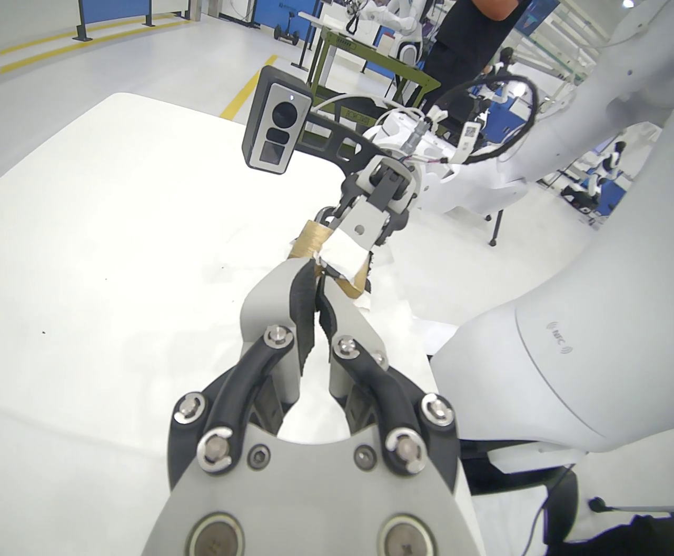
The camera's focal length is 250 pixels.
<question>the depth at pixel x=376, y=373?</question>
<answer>about 7.9 cm</answer>
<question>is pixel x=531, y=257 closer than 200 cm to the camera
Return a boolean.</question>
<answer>false</answer>
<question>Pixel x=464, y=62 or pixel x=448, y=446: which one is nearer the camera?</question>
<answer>pixel x=448, y=446</answer>
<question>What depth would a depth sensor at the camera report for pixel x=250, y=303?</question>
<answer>about 10.1 cm</answer>
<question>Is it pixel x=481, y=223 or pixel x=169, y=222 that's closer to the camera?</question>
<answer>pixel x=169, y=222</answer>
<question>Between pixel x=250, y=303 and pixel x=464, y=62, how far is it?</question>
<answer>about 203.1 cm</answer>
